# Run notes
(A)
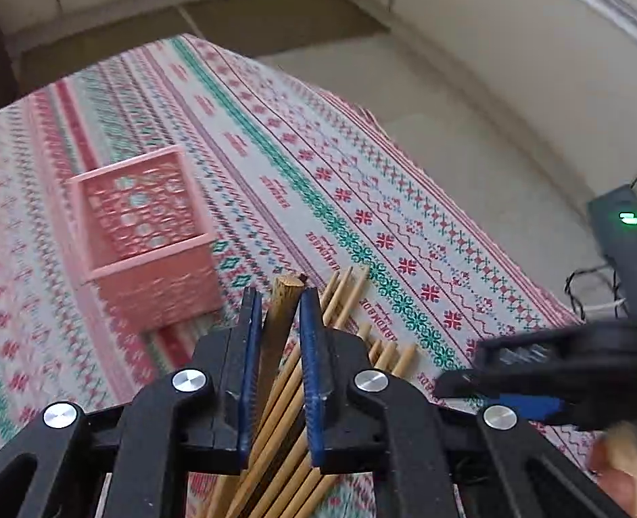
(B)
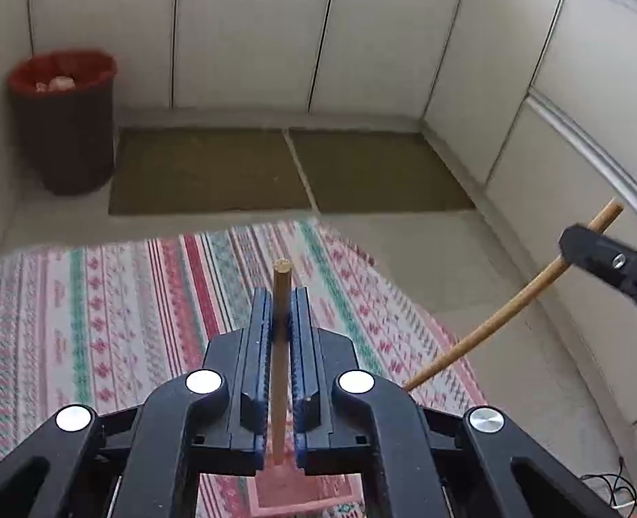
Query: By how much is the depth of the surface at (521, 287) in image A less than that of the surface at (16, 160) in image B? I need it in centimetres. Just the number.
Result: 47.7
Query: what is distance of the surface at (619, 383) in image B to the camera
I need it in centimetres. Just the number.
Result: 66.4
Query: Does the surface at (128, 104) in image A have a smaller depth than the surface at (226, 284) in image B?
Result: Yes
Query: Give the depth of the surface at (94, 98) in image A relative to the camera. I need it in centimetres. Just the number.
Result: 38.0
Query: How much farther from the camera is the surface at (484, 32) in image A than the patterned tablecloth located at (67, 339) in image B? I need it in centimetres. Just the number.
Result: 32.6
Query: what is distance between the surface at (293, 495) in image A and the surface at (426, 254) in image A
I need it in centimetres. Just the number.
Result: 20.4
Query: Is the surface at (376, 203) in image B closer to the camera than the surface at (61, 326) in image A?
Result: No
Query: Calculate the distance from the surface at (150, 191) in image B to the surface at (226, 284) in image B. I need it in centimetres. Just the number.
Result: 58.6
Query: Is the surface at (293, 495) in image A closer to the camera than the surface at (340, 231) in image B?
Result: Yes
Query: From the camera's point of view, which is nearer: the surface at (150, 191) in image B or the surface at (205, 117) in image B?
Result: surface at (150, 191) in image B
